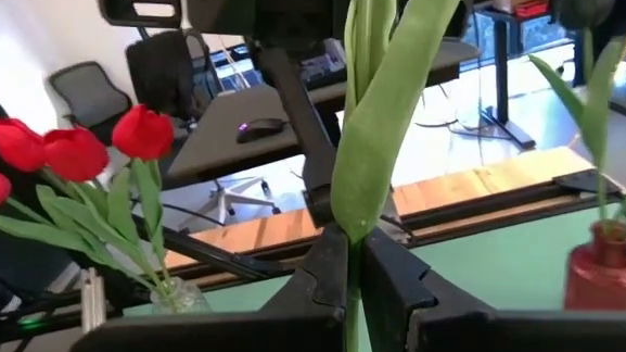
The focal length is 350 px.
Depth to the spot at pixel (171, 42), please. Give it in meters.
2.037 meters

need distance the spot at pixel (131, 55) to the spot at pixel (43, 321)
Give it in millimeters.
1777 millimeters

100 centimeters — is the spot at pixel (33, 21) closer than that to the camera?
No

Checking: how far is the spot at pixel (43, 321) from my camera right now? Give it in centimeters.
60.9 centimeters

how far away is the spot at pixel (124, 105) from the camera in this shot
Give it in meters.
3.333 meters

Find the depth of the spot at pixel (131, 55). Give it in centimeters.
202.0 centimeters

